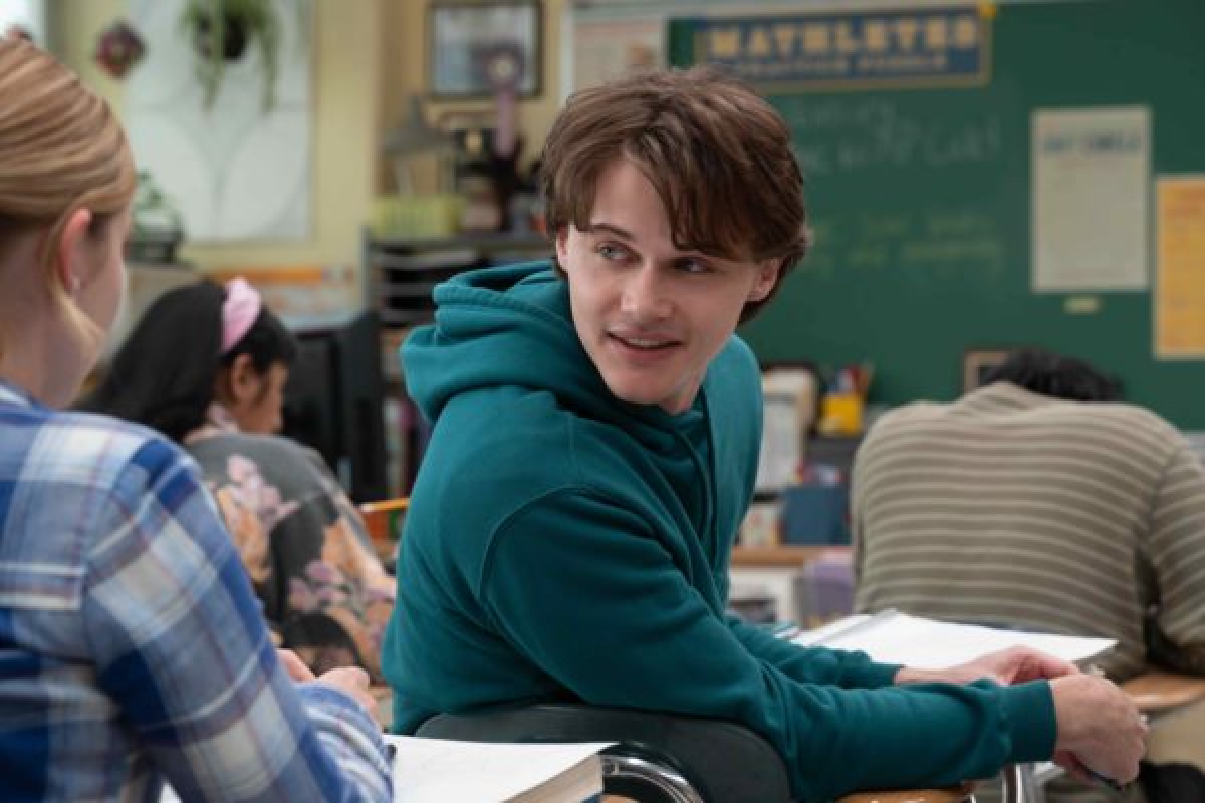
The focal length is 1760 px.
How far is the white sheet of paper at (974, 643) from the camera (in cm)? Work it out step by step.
Edge pixels: (791, 639), (1117, 641)
True size: about 33.5 cm
Size in pixels = sqrt((1117 - 791)^2 + (641 - 639)^2) = 326 px
Depth = focal length * true size / size in pixels = 1760 * 33.5 / 326 = 180.9 cm
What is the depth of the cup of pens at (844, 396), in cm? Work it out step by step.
Edge pixels: (850, 366), (839, 436)
True size: about 23.3 cm
Size in pixels = sqrt((850 - 839)^2 + (436 - 366)^2) = 71 px
Depth = focal length * true size / size in pixels = 1760 * 23.3 / 71 = 577.6 cm
